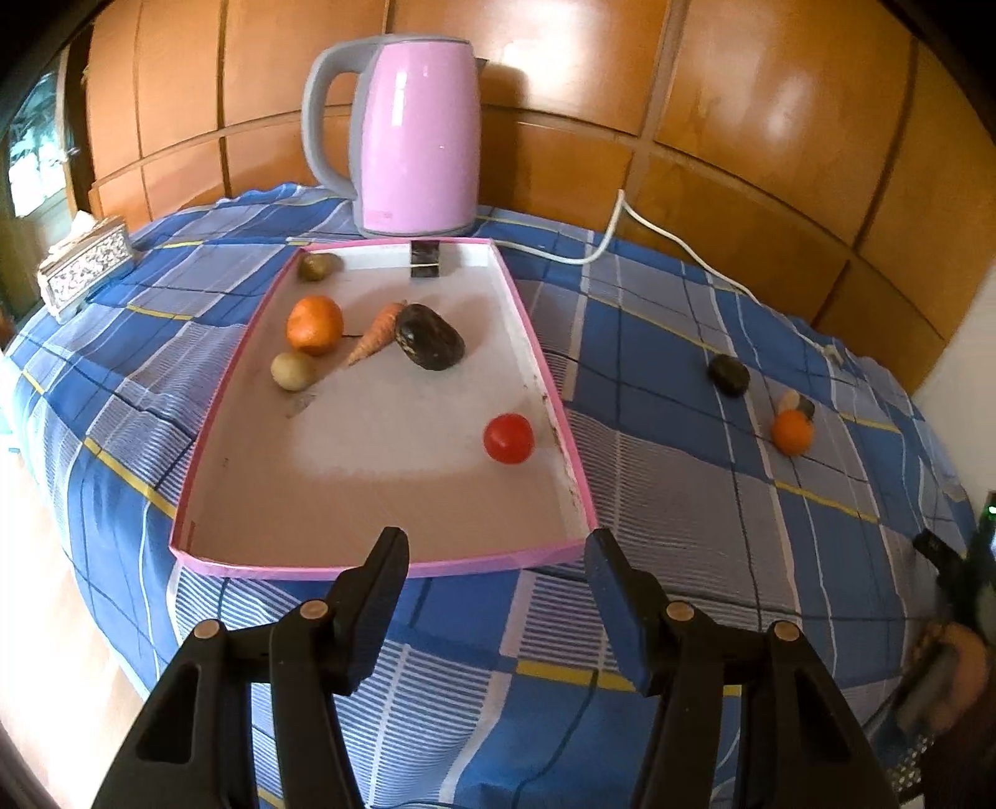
Which side of the orange near (314, 323), right or left, should a spoon go if it must sit between the orange near (314, 323) and the small dark fruit near (728, 374) in the picture?
a: right
b: left
a
Imagine arms parked at each side of the frame. Which arm, right or left, would need to stretch less to reach the small dark fruit near (728, 374)?
a: right
b: left
a
Gust hitting the blue checked cloth near (685, 498) on its outward-facing side: would it move right or left in the photo?
a: right
b: left
b
